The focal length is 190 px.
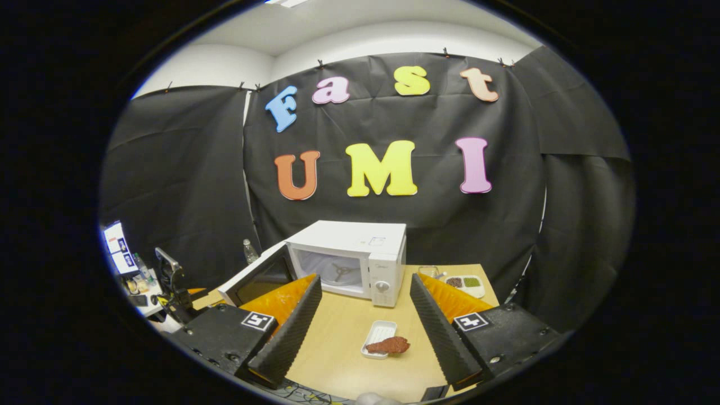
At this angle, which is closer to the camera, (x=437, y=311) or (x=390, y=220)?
(x=437, y=311)

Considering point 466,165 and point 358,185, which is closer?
point 466,165

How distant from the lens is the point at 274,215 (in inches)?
42.88

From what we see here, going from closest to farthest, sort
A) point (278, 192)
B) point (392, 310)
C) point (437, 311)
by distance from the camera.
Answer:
point (437, 311), point (392, 310), point (278, 192)

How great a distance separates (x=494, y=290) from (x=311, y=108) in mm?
1675

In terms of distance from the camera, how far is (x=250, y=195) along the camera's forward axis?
110.7cm

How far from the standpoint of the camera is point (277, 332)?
0.060 m

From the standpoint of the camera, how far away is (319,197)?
0.977 m

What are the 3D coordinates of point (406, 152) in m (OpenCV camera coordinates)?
(0.218, -0.301, 0.831)

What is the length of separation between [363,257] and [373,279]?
8.3cm

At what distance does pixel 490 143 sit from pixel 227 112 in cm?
155.4

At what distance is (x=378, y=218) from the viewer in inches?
36.57

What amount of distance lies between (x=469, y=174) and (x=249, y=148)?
1381mm

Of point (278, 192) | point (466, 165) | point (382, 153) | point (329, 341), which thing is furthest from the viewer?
point (278, 192)

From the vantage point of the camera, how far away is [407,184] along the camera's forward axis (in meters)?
0.856

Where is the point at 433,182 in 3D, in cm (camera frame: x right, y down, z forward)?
(34.3, -12.9, 80.7)

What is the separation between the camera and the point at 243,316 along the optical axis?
0.060 metres

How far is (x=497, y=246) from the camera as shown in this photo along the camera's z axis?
73.1 cm

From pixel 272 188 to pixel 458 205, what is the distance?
1083 mm

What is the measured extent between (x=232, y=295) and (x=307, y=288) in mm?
392

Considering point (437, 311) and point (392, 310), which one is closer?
point (437, 311)

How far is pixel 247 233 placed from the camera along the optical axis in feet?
3.174

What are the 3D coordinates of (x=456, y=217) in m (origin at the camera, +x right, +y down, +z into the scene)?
(0.461, 0.065, 0.794)
